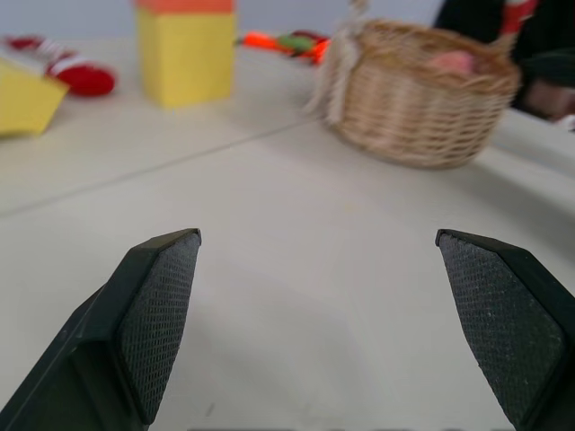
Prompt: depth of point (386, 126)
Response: 34.9 cm.

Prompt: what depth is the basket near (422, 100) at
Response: 32.8 cm.

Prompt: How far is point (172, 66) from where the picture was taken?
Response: 38.2 cm.

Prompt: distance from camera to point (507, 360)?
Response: 7.1 cm.

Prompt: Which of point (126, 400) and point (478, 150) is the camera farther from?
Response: Point (478, 150).

